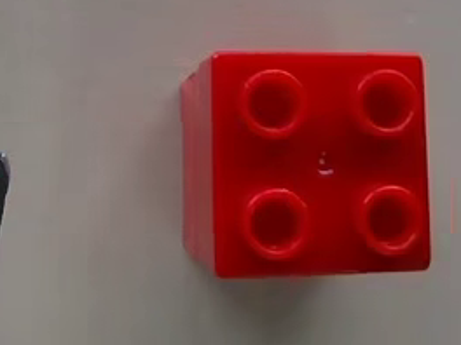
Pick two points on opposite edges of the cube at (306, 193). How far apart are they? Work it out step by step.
Physical span ~ 3.3 cm
Endpoints: (304, 53), (308, 276)
Apparent span = sqrt((308 - 304)**2 + (276 - 53)**2) = 223 px
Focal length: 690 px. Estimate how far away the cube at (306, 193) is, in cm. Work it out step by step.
Distance = focal length * physical span / apparent span = 690 * 3.3 / 223 = 10.2 cm
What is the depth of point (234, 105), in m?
0.104
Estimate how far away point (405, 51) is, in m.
0.140
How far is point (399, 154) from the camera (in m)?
0.106
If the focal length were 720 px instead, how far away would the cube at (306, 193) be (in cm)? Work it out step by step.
Distance = focal length * physical span / apparent span = 720 * 3.3 / 223 = 10.7 cm
